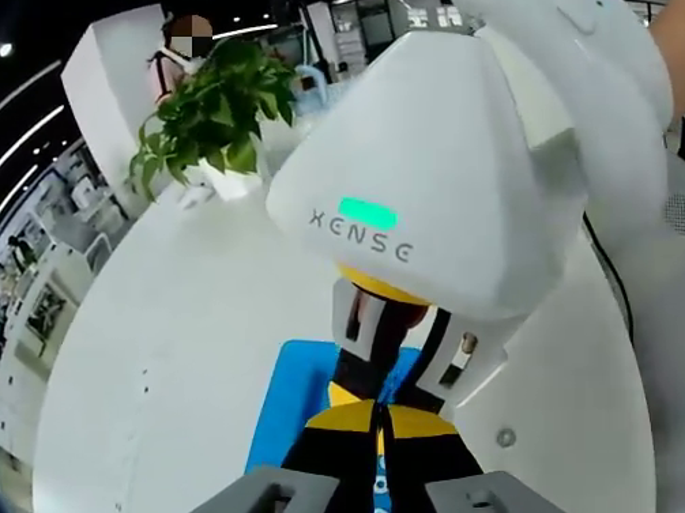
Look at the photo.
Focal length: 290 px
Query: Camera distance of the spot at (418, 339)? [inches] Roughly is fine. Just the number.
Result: 10
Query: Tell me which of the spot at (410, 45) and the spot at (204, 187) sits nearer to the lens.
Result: spot at (410, 45)
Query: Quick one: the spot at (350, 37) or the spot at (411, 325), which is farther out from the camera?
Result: spot at (350, 37)
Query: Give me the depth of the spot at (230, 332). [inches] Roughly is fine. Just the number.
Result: 14
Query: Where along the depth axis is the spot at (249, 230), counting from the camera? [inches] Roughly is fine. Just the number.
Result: 20
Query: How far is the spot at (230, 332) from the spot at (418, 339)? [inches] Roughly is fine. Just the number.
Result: 9
